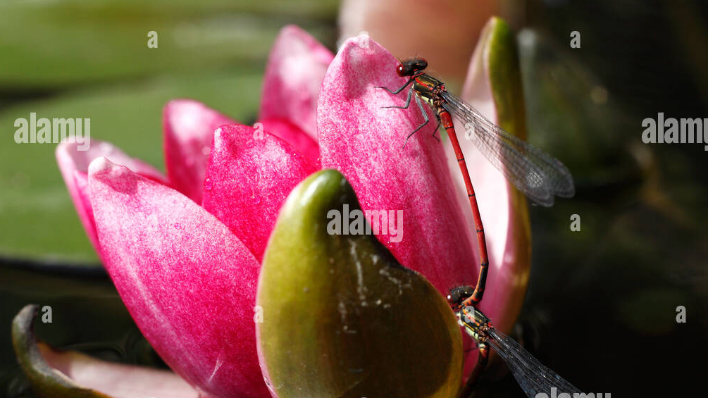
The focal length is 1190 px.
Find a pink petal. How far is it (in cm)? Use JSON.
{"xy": [394, 164], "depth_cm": 16.3}
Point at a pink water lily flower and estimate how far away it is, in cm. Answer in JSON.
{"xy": [236, 214], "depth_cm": 16.2}
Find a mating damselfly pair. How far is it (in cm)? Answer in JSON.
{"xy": [466, 300], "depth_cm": 16.5}
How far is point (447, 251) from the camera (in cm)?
16.8
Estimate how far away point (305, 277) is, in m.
0.150
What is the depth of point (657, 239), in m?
0.240
